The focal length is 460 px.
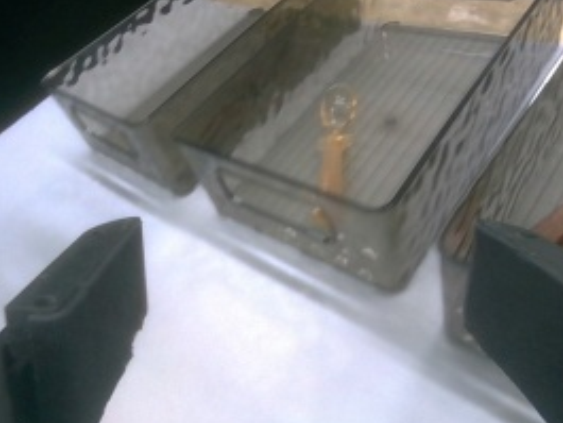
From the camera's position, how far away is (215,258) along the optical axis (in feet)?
1.03

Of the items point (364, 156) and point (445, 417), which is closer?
point (445, 417)

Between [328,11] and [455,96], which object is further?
[328,11]

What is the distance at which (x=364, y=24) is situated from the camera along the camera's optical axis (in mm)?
430

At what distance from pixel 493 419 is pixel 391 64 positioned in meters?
0.29

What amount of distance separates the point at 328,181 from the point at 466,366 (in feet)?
0.48

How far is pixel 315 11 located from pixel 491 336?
1.090 ft

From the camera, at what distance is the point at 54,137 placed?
477 millimetres

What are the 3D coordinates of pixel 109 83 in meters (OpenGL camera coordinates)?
(-0.166, 0.123, -0.438)

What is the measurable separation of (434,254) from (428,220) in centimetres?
2.9

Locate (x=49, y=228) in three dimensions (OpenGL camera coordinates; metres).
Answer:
(-0.197, -0.014, -0.384)

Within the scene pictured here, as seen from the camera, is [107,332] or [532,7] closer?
[107,332]

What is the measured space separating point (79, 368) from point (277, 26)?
0.34 metres

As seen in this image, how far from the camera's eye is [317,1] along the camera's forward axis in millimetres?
369

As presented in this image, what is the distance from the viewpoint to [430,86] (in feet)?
1.20

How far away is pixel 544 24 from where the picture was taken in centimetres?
30.4

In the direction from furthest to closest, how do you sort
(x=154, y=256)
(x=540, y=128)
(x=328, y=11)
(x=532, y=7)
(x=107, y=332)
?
(x=328, y=11)
(x=154, y=256)
(x=532, y=7)
(x=540, y=128)
(x=107, y=332)

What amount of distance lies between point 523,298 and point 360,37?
1.272 ft

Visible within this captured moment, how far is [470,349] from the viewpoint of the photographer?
0.767ft

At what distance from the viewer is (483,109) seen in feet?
0.86

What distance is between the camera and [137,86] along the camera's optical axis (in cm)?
46.2

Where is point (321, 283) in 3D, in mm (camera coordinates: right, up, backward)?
(24, -44, -281)

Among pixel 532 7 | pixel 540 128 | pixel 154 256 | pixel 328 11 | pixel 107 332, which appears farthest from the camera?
pixel 328 11
